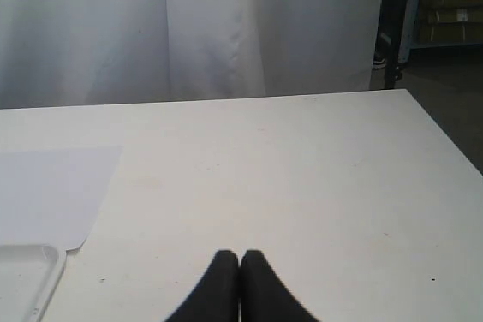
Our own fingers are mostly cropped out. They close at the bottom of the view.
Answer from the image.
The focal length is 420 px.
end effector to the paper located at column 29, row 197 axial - 342 millimeters
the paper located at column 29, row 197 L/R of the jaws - left
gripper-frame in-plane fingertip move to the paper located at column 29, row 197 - left 224 millimeters, down 101 millimeters
